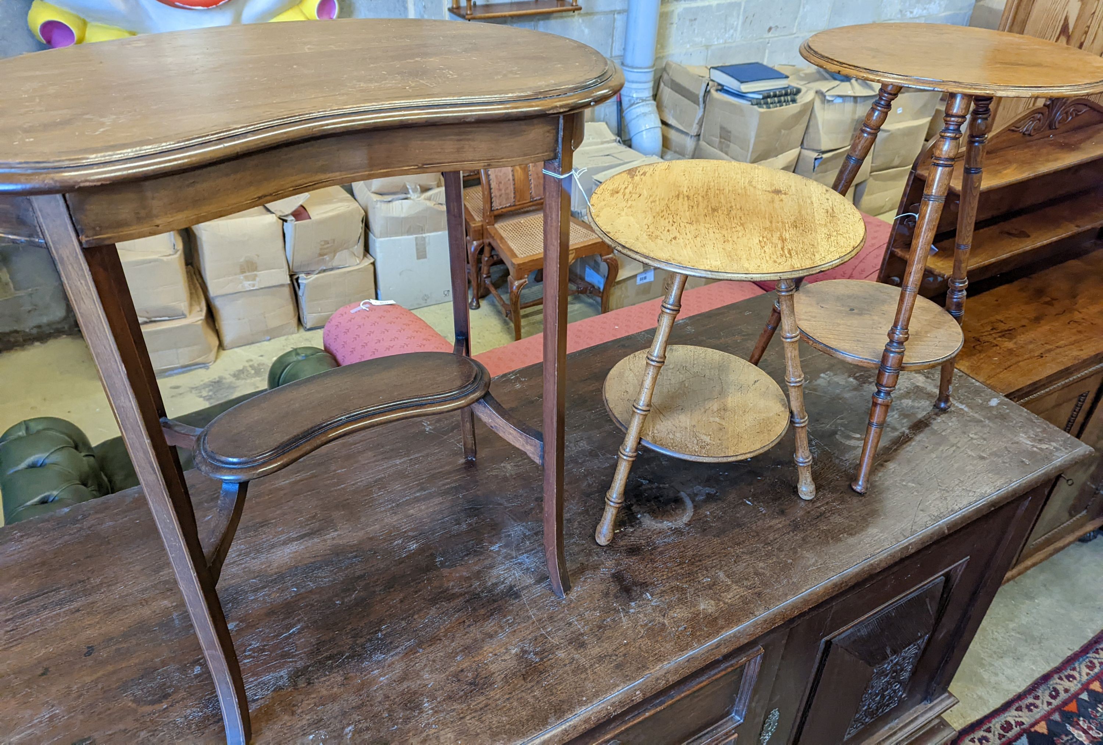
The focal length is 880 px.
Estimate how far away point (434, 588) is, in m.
1.21
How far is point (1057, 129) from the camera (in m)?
1.94
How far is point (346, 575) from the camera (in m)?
1.22
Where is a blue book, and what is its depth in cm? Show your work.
Position in the image: (749, 77)
Endpoints: (708, 74), (788, 79)
Size in pixels = sqrt((788 - 708)^2 + (79 - 74)^2) = 80 px
Real size: about 30.5 cm
Distance from the camera = focal length * real size / size in pixels = 880 * 30.5 / 80 = 335.5 cm
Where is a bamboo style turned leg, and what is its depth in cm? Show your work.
Position in the image: (913, 281)
Endpoints: (860, 494), (960, 96)
Size in pixels = sqrt((960 - 860)^2 + (494 - 96)^2) = 410 px
Real size: about 60.0 cm
Distance from the camera = focal length * real size / size in pixels = 880 * 60.0 / 410 = 128.8 cm
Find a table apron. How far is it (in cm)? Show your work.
Position in the image: (304, 174)
Endpoints: (75, 214), (578, 117)
Size in pixels = sqrt((578 - 75)^2 + (214 - 117)^2) = 512 px
Real size: about 50.9 cm
Distance from the camera = focal length * real size / size in pixels = 880 * 50.9 / 512 = 87.5 cm
